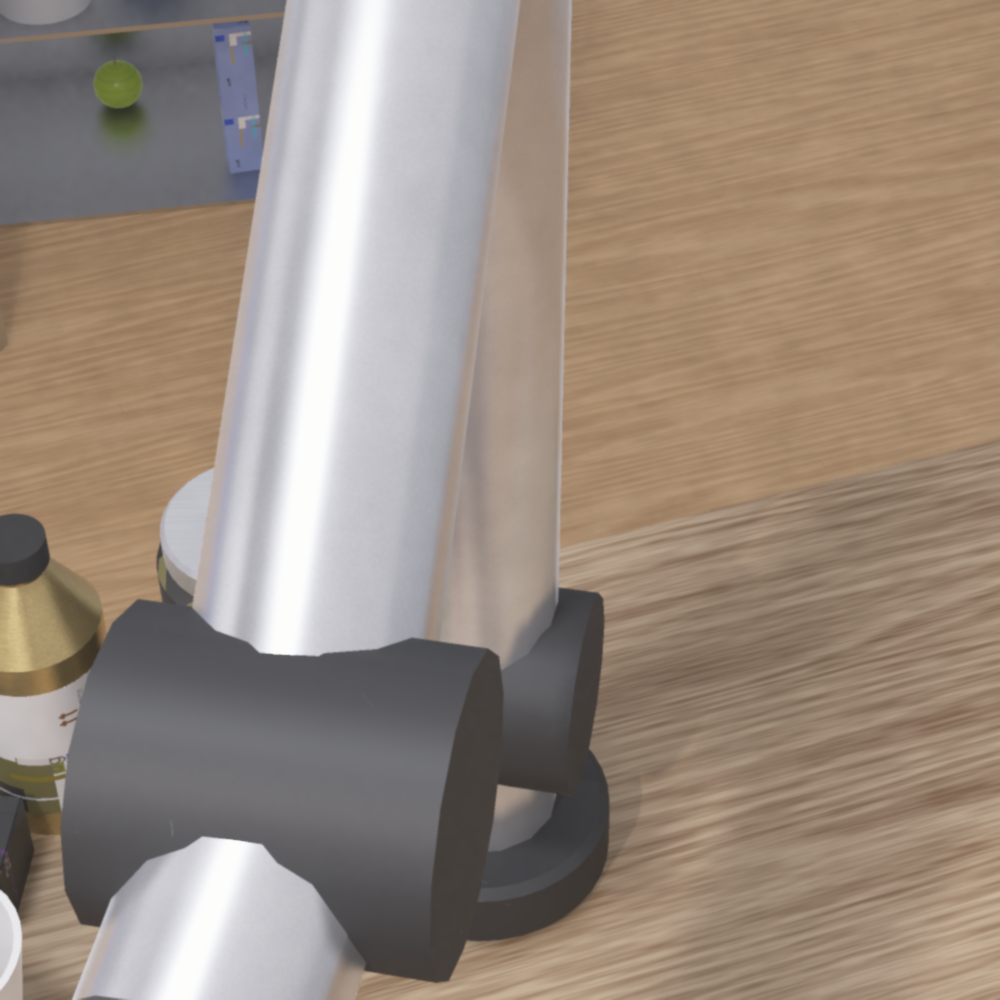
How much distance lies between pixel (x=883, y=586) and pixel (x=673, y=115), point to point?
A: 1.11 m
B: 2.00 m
B: 2.00 m
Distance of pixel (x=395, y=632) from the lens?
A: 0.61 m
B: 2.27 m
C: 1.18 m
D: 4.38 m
A: 0.61 m
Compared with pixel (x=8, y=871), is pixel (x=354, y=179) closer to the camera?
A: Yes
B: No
A: Yes
